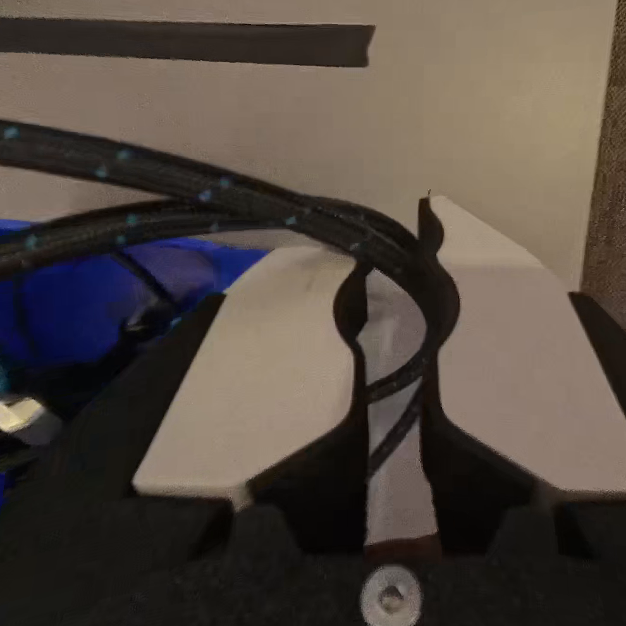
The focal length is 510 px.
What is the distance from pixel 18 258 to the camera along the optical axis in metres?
0.096

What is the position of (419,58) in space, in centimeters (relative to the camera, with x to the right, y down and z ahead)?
(6.2, -14.6, 26.9)

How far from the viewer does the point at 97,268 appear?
0.379 meters

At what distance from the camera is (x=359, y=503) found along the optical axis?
291 mm

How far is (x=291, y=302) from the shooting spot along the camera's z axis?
0.310ft

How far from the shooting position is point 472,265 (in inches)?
3.84

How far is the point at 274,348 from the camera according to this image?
0.086 m

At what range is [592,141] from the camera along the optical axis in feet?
0.790

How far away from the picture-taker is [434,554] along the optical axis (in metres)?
0.296

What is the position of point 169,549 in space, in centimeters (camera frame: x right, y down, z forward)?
(-1.5, 2.5, 6.4)

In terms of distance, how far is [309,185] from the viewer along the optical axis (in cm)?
31.1

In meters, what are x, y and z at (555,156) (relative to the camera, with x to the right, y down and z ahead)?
(0.132, -0.085, 0.250)
